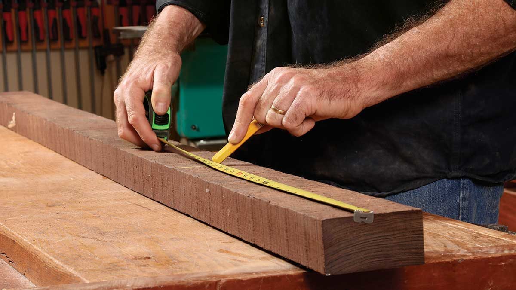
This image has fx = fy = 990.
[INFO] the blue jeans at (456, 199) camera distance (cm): 134.1
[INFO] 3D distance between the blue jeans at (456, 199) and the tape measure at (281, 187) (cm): 32.3
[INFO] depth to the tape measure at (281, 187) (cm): 112.7
